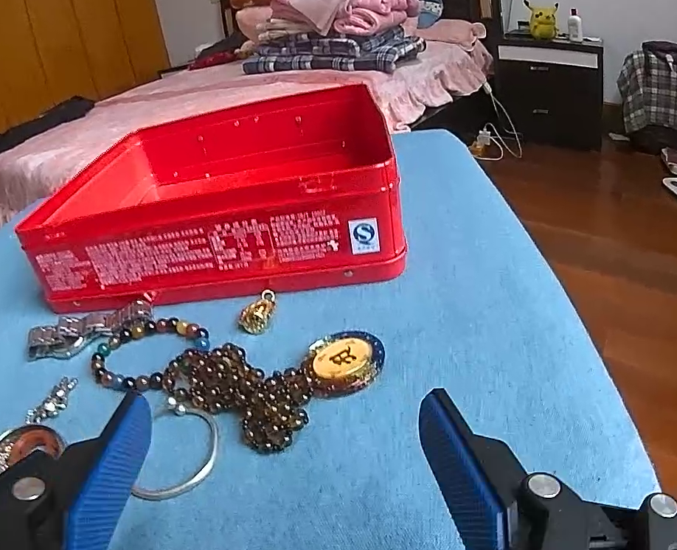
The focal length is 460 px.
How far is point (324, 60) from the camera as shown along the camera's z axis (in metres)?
1.346

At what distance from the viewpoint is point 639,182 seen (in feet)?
4.739

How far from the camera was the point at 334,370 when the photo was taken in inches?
7.59

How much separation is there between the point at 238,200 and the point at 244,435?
116 millimetres

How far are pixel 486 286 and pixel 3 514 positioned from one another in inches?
9.11

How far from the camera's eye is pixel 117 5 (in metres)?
2.864

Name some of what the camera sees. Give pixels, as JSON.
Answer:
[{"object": "brown bead necklace", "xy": [240, 386]}, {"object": "pink bed", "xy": [210, 106]}]

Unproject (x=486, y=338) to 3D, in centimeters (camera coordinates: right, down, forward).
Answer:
(7.0, 2.9, 20.3)

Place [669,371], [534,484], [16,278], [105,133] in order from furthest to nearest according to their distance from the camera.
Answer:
1. [105,133]
2. [669,371]
3. [16,278]
4. [534,484]

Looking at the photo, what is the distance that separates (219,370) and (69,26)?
3.632m

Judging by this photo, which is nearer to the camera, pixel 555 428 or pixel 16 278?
pixel 555 428

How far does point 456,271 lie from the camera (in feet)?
0.828

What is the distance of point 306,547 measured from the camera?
131 mm

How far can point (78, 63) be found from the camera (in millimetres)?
2755

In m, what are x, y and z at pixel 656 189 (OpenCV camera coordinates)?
(1.222, -0.320, 1.393)

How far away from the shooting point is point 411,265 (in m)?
0.264

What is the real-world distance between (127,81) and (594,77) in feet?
10.794
